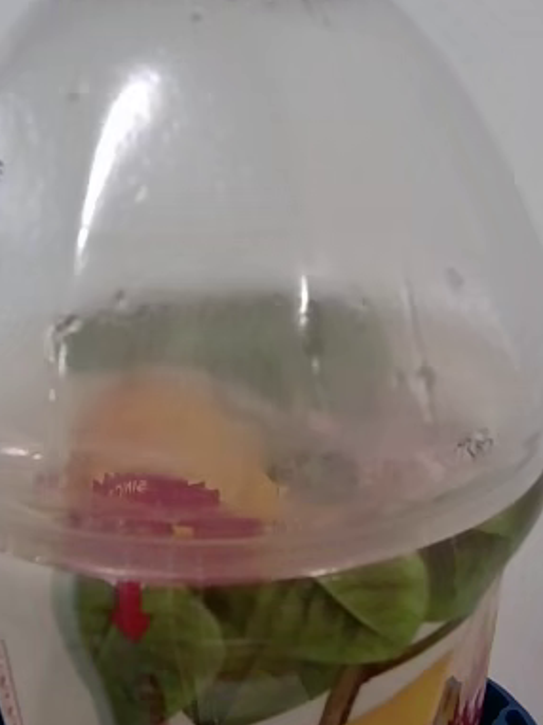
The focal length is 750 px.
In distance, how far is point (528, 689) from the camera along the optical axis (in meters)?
0.249

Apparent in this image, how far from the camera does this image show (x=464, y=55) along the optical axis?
0.218 m

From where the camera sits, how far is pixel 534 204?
8.44 inches

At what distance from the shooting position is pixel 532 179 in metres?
0.213
